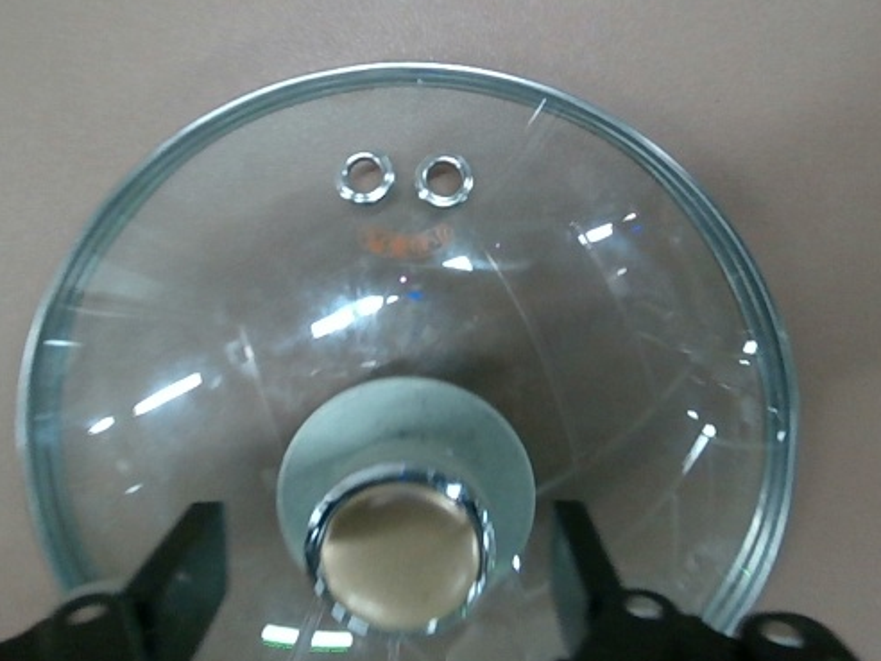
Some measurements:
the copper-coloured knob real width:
0.061 m
